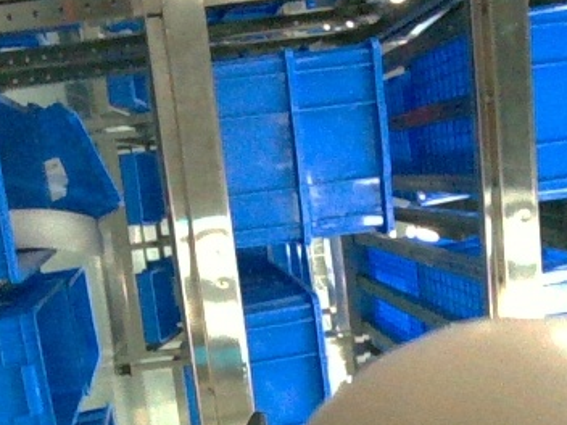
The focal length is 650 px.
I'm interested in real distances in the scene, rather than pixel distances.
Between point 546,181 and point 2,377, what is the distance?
1.155 metres

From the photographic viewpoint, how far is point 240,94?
125.5cm

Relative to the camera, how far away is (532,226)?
1.302m

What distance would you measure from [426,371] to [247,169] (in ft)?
3.775

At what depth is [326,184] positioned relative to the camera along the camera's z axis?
1253 millimetres

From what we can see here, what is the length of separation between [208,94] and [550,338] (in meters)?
1.181

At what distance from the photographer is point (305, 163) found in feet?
4.060

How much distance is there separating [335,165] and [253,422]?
1.140m

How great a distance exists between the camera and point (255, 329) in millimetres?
1359

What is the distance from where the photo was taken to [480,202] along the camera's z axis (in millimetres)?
1221

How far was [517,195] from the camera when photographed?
125.0 centimetres

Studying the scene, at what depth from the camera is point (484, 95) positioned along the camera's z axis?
3.852 feet

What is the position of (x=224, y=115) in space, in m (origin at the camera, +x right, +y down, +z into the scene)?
(-0.110, -0.178, 1.233)

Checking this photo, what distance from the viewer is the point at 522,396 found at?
6.5cm

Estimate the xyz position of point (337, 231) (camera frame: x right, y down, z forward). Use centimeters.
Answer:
(10.2, 3.9, 124.4)

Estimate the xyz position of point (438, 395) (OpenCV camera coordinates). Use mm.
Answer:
(17, 20, 69)
